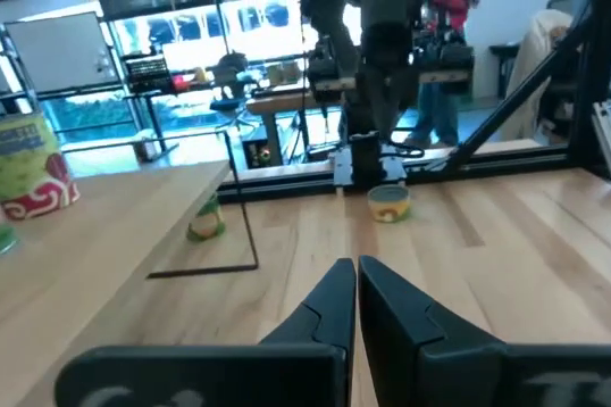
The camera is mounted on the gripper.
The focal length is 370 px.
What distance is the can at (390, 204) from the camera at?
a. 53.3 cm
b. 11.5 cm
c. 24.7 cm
a.
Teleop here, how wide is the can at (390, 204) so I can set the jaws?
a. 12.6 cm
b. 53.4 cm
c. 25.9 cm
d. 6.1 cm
d.
